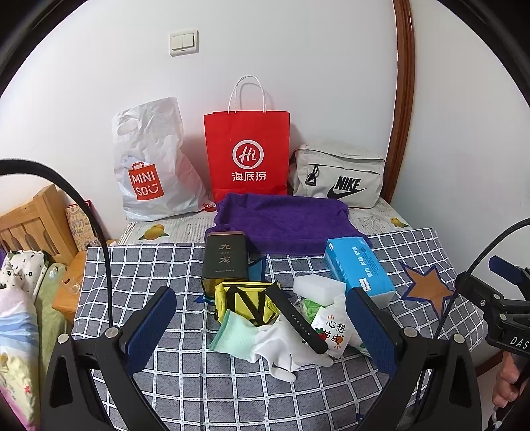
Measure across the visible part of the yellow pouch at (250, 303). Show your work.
Real span ≈ 9.3 cm
Endpoints: (215, 303), (274, 304)
Span in pixels = √((274 − 215)² + (304 − 303)²) = 59 px
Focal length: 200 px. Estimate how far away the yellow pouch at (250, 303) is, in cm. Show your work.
Distance = focal length × real span ÷ span in pixels = 200 × 9.3 ÷ 59 = 31.5 cm
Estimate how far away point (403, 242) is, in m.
0.461
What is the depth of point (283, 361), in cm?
24.4
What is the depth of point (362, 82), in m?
0.524
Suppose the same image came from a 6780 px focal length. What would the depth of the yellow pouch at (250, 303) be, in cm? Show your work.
Distance = focal length × real span ÷ span in pixels = 6780 × 9.3 ÷ 59 = 1068.7 cm
